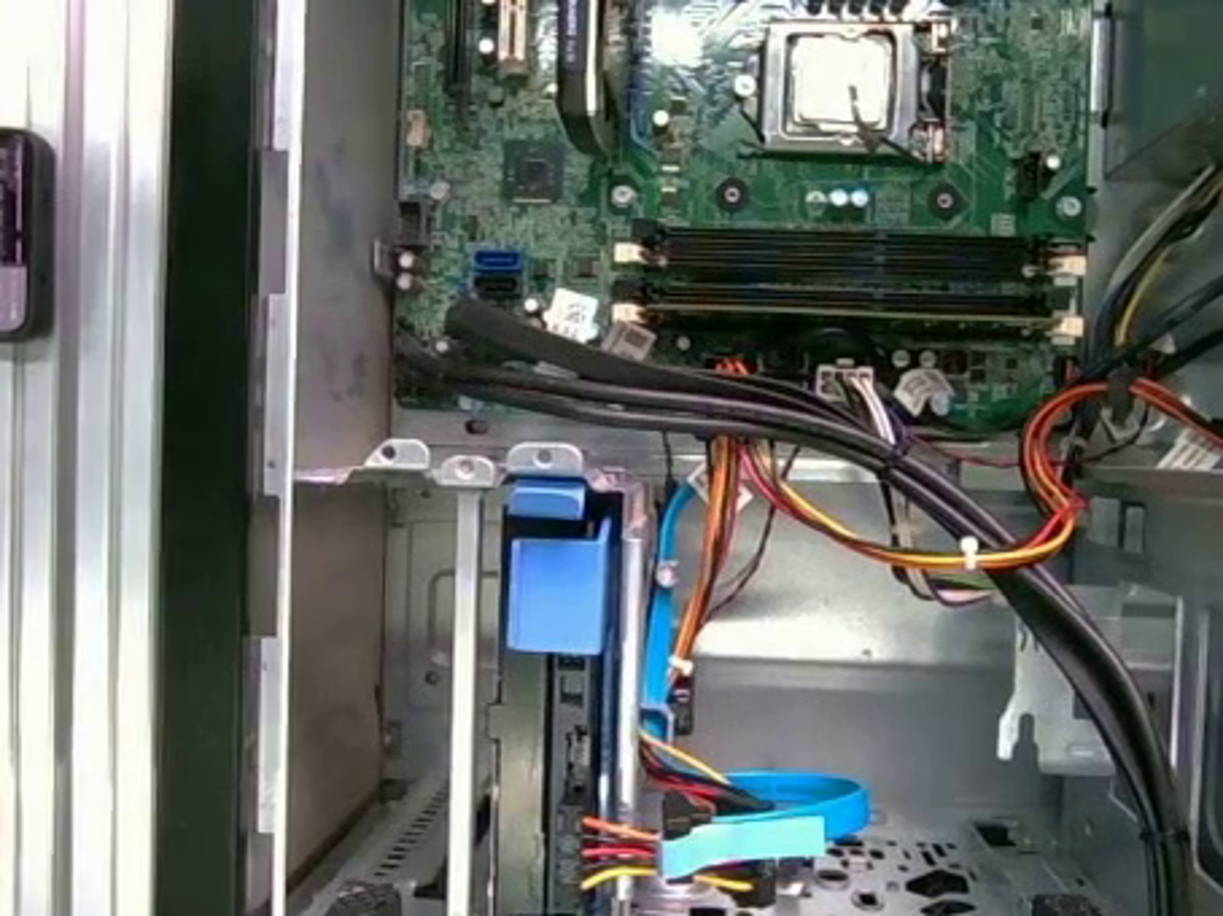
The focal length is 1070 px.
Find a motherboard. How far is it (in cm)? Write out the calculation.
Location: (744, 76)
Edge pixels: (403, 111), (1087, 125)
Size in the image = sqrt((1087 - 403)^2 + (125 - 111)^2) = 684 px
Physical size ≈ 24.3 cm
Depth = focal length * physical size / size in the image = 1070 * 24.3 / 684 = 38.0 cm
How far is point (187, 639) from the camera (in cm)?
23.1
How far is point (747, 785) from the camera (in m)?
0.292
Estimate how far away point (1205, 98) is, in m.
0.307
